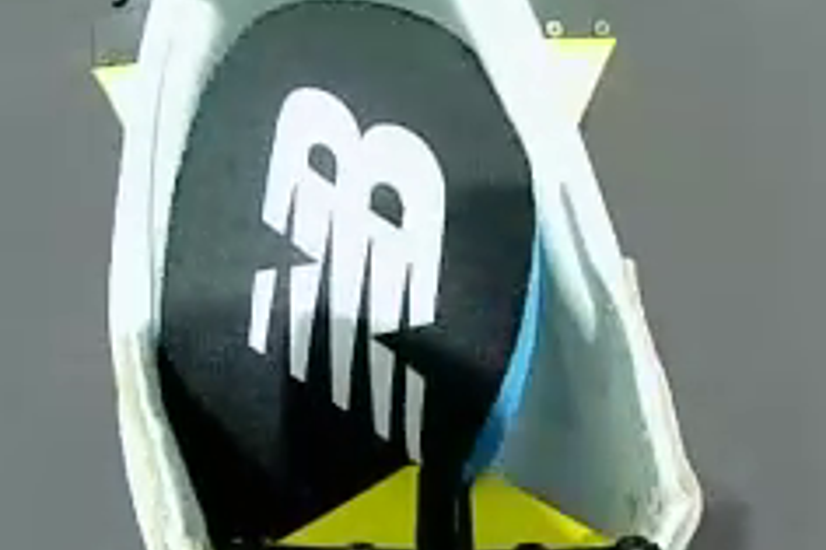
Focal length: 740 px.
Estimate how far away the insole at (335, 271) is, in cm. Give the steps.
Actual span ≈ 6.0 cm
Opposite edges: (166, 271), (533, 271)
Span in the image = 533 - 166 = 367 px
Distance from the camera = focal length * actual span / span in the image = 740 * 6.0 / 367 = 12.1 cm
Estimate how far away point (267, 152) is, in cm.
11.7
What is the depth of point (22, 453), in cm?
17.9
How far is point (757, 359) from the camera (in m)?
0.20
